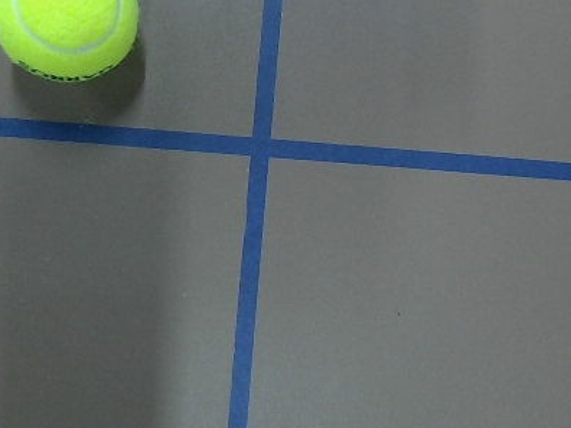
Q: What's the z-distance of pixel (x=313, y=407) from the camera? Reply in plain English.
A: The camera sees pixel (x=313, y=407) at a depth of 0.364 meters.
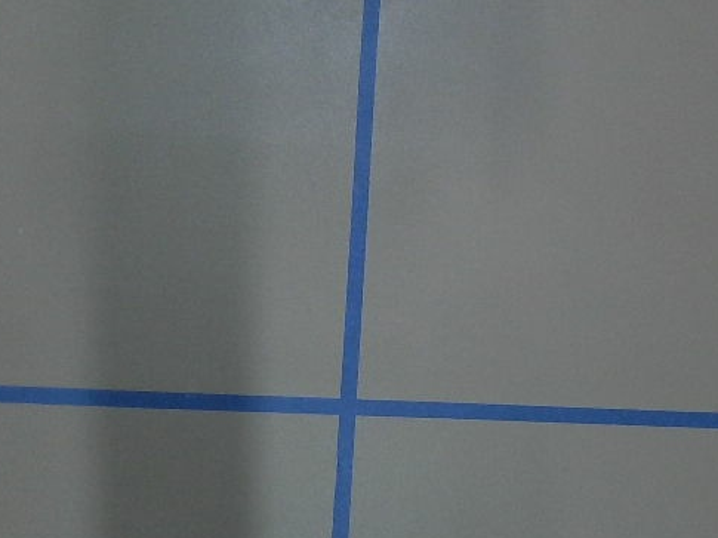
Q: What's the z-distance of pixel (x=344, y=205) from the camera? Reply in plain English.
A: The camera sees pixel (x=344, y=205) at a depth of 0.400 meters.
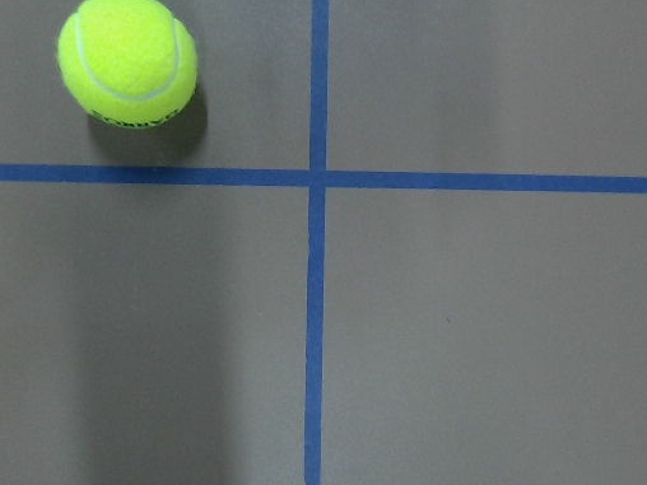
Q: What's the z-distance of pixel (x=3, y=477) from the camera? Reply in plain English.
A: The camera sees pixel (x=3, y=477) at a depth of 0.353 meters.
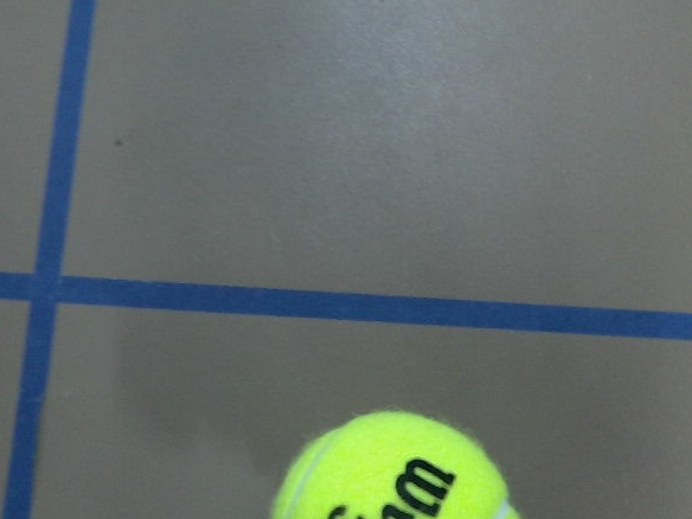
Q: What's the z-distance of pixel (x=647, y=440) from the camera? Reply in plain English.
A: The camera sees pixel (x=647, y=440) at a depth of 0.236 meters.
